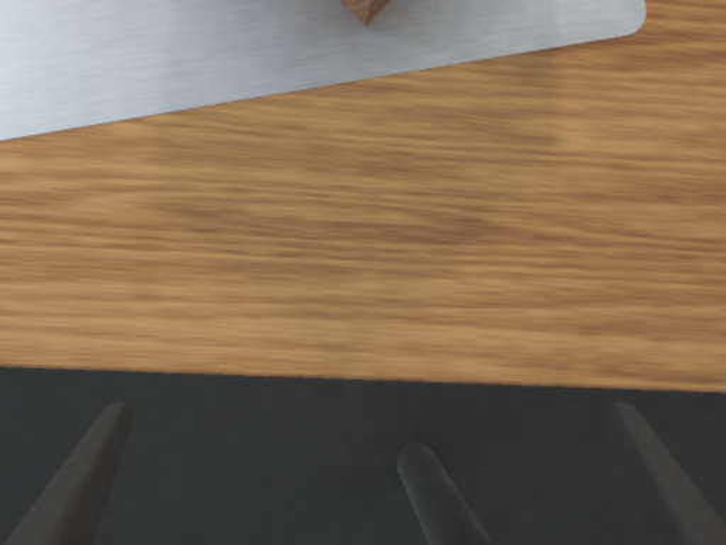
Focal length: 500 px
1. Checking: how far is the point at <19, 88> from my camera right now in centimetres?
25.2 cm.
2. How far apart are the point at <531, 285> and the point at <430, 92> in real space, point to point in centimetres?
12.0 cm.
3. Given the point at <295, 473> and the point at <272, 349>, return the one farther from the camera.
The point at <295, 473>.
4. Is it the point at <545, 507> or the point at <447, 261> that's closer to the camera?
The point at <447, 261>.
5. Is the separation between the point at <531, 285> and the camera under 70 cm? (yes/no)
Yes.
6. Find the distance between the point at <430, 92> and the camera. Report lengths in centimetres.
27.3 cm.
